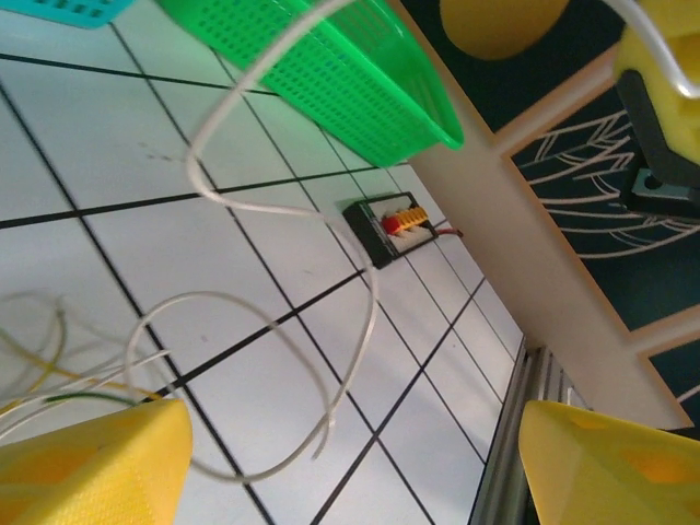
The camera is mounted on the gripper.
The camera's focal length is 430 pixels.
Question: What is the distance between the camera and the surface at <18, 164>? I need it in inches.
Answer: 8.2 inches

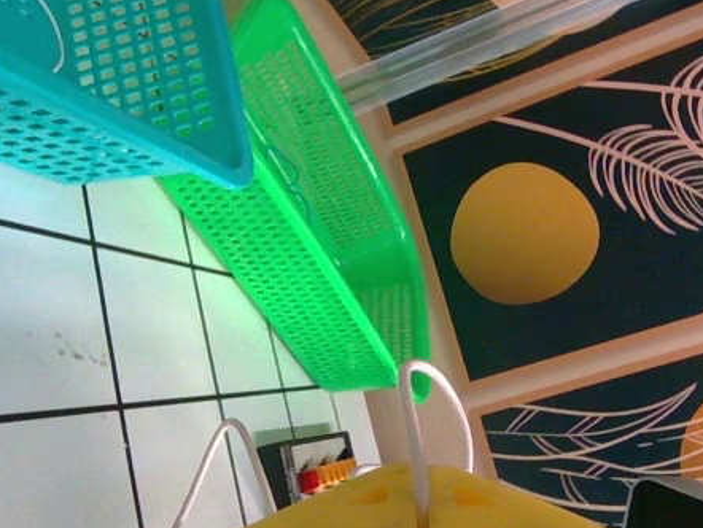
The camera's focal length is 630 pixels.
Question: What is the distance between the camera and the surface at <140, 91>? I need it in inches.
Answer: 15.7 inches

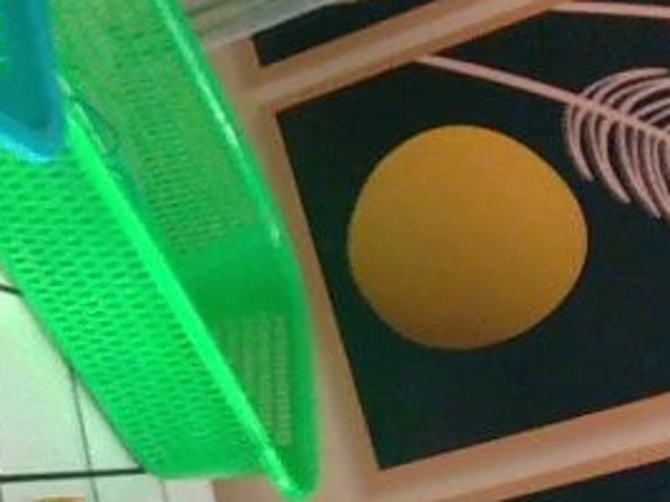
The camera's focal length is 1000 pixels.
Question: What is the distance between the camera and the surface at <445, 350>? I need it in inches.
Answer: 31.0 inches

